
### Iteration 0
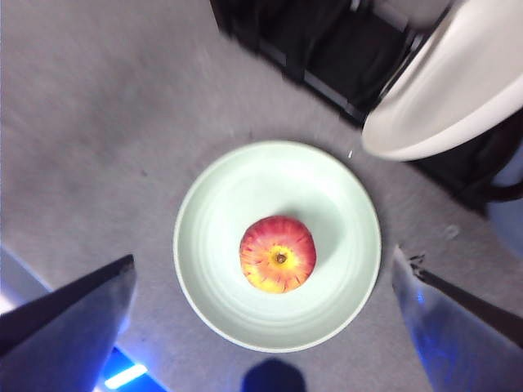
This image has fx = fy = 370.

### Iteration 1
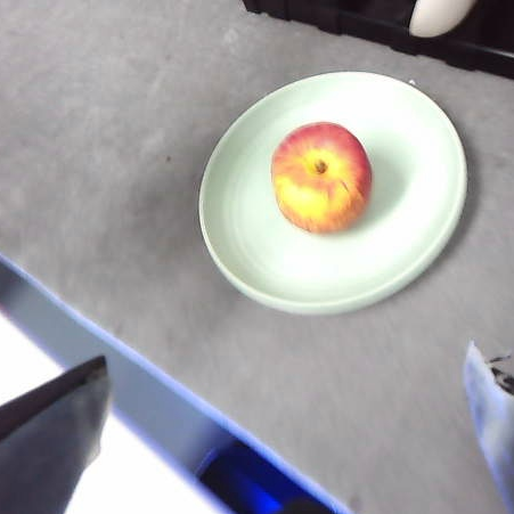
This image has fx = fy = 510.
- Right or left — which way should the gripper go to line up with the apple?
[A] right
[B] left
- A
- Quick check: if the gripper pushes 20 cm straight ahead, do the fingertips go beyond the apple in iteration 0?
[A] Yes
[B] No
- A
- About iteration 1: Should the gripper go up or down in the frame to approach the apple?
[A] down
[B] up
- B
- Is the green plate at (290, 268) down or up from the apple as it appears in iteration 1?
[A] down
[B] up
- A
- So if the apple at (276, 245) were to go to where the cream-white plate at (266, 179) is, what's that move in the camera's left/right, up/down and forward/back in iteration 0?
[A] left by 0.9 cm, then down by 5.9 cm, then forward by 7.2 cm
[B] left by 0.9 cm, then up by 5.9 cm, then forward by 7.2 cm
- B
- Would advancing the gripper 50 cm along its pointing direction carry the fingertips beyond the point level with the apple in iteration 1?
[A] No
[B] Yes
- B
